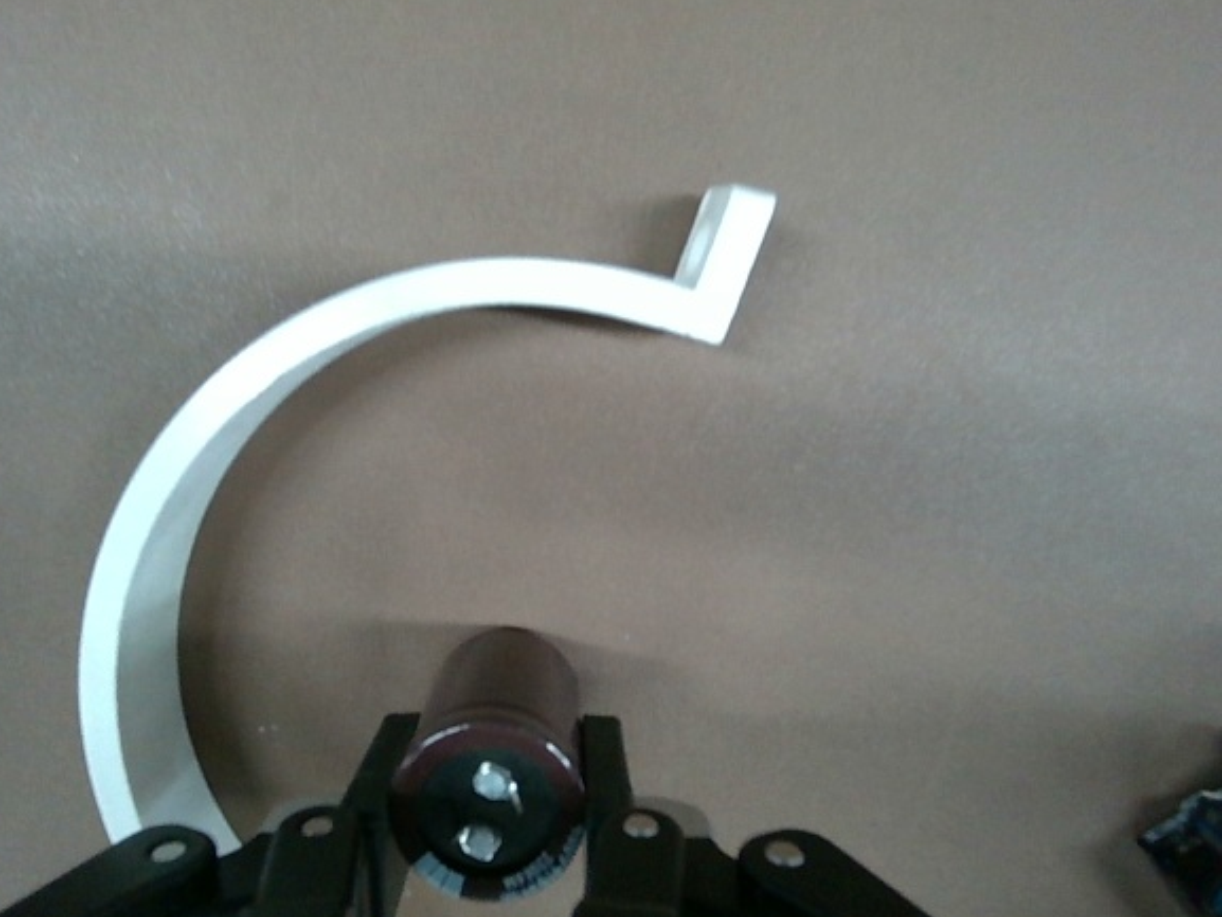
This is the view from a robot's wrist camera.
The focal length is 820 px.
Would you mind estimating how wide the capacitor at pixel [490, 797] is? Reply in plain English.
The capacitor at pixel [490, 797] has a width of 2.7 centimetres.
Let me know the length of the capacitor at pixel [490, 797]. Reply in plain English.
The estimated length of the capacitor at pixel [490, 797] is 4.7 centimetres.
